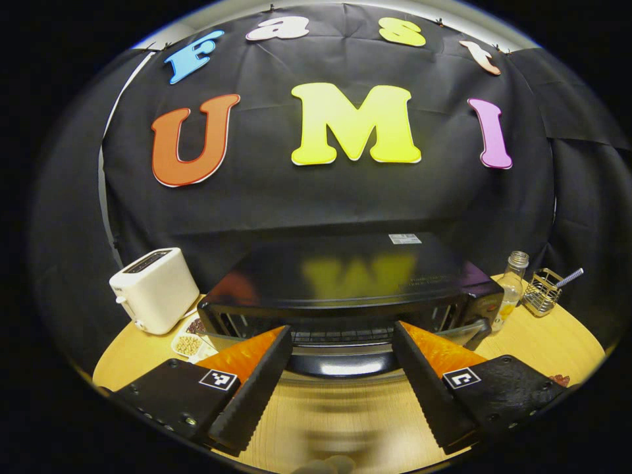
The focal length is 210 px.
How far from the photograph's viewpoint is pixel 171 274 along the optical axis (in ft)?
1.27

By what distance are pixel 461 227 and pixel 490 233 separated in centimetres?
13.2

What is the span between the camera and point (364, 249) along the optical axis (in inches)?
10.77

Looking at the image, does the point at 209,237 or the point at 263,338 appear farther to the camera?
the point at 209,237

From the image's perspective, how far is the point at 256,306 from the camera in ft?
0.55

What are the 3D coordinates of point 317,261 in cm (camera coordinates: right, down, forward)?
(0.2, 3.3, 25.0)

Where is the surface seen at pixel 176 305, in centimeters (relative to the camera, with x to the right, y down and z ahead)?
(-32.2, 16.8, 37.3)

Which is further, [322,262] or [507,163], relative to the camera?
[507,163]

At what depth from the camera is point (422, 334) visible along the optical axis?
111mm

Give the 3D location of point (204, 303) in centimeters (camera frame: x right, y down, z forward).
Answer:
(-11.3, 7.2, 17.7)

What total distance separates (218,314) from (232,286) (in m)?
0.04

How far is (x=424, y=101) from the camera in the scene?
418mm

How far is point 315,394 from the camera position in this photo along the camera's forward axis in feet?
0.70

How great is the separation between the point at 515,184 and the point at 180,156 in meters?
1.04

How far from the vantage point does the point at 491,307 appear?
0.14 m

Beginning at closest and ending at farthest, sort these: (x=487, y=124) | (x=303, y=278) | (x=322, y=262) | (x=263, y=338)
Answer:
(x=263, y=338), (x=303, y=278), (x=322, y=262), (x=487, y=124)

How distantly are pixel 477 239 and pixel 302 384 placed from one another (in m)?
0.62

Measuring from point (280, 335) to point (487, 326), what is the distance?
0.20 m

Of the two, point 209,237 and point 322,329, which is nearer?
point 322,329

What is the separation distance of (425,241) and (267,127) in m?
0.46

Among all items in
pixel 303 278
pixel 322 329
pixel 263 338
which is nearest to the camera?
pixel 263 338

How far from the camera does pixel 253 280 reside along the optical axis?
0.22m

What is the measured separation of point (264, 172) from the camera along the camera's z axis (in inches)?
18.60
